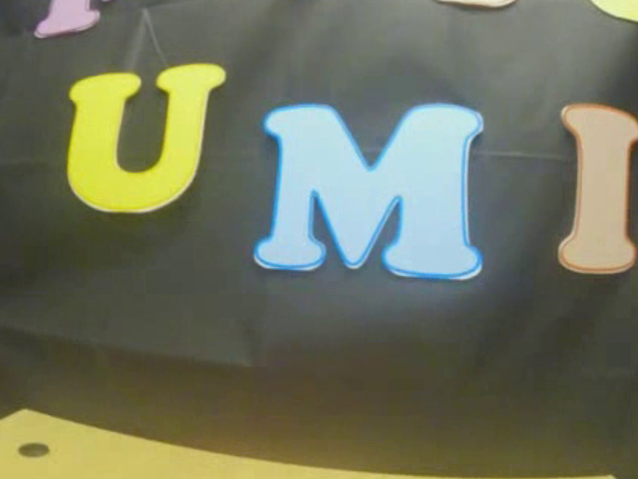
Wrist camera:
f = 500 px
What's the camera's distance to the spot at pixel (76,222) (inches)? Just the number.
32.0
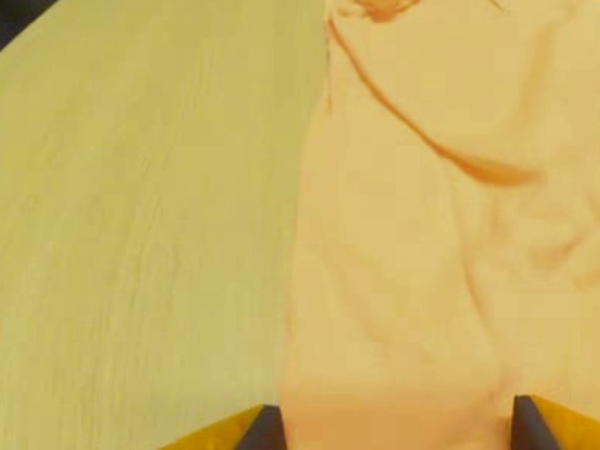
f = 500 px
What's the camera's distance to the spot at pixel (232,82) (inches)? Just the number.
13.6
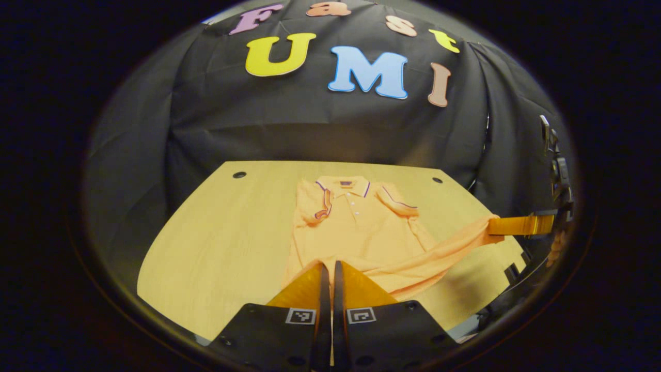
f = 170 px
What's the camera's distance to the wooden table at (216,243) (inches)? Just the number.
12.1
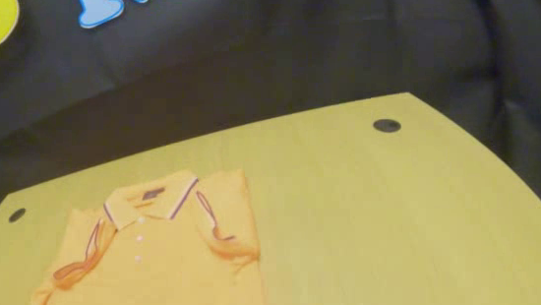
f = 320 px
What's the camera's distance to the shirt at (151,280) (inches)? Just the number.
12.7
